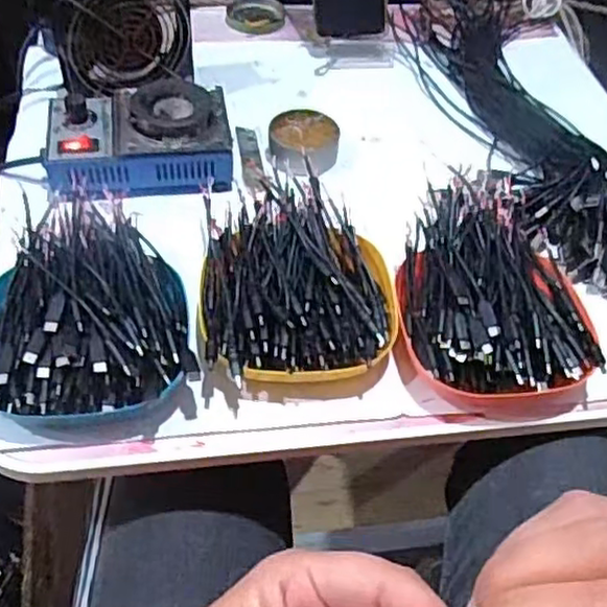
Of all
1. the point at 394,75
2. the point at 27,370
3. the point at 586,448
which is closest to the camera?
the point at 27,370

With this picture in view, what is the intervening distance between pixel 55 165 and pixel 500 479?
1.364 feet

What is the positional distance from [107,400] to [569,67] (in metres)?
0.634

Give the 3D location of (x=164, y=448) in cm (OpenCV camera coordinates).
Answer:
(-8.9, 9.3, 45.6)

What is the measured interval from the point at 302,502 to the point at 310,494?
0.018 meters

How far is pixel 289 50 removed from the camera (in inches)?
30.89

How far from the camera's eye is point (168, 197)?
1.827ft

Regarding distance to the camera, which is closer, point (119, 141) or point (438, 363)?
point (438, 363)

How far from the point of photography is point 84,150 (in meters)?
0.595

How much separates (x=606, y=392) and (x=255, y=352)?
0.849ft

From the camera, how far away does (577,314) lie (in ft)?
1.644

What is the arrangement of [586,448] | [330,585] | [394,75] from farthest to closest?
[394,75]
[586,448]
[330,585]

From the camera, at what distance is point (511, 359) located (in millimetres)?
459

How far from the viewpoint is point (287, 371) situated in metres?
0.464

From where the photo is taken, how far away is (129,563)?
19.14 inches

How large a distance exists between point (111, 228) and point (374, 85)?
0.352m

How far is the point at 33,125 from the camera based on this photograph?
673mm

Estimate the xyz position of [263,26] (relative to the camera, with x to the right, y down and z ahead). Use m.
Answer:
(-0.044, -0.306, 0.808)

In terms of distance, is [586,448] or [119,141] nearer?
[586,448]

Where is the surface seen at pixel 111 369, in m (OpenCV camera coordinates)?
(-0.116, 0.040, 0.433)

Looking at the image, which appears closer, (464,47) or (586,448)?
(586,448)

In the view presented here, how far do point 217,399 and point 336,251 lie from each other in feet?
0.455

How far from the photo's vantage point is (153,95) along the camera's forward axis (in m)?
0.611
